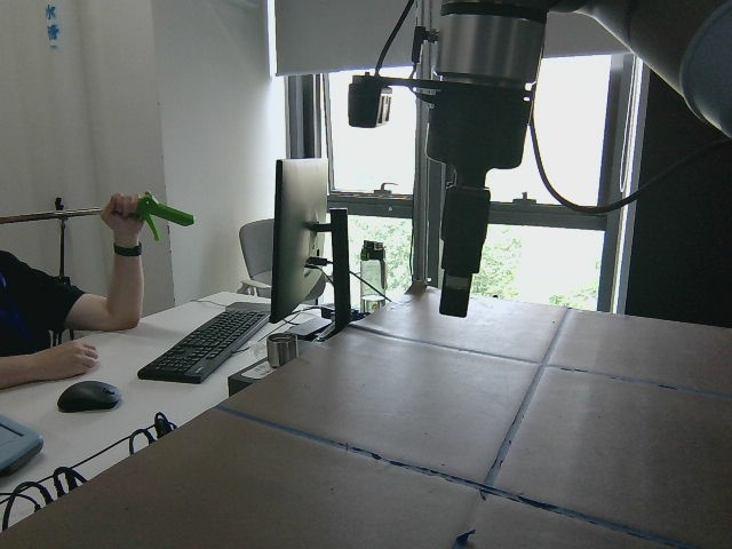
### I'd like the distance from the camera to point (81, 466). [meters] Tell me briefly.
About 0.773 m.

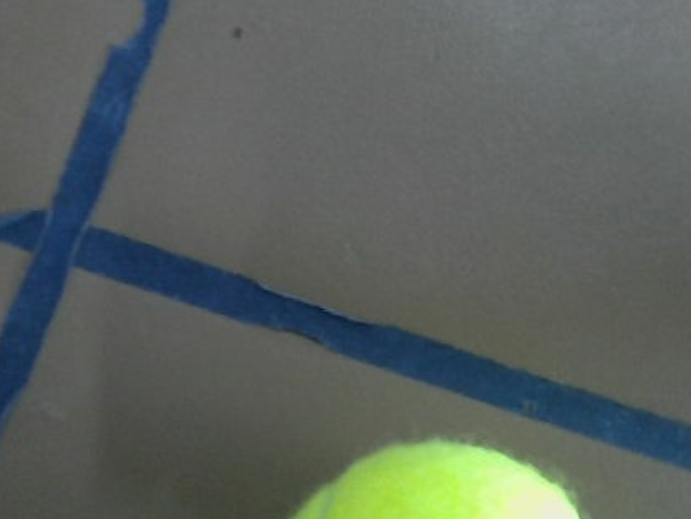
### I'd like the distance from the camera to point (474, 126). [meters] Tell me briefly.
About 0.178 m.

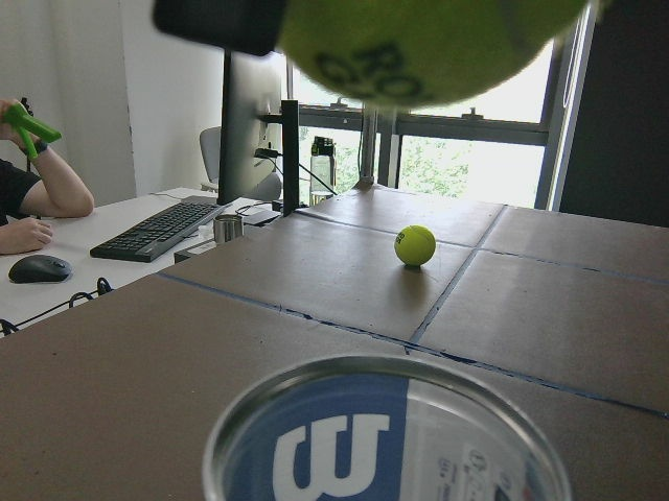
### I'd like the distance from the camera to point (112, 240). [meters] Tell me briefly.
About 1.089 m.

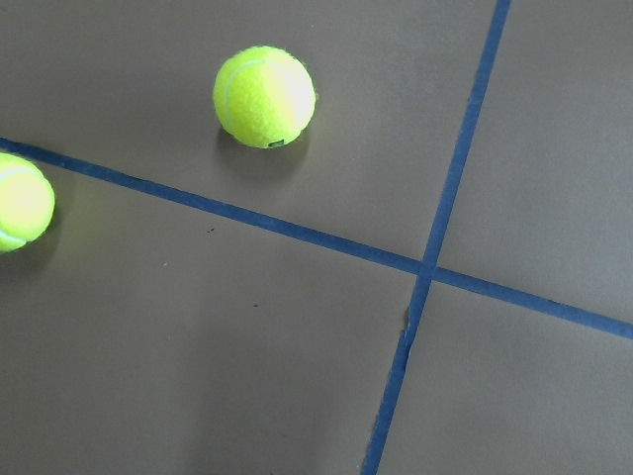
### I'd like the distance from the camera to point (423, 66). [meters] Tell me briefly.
About 0.343 m.

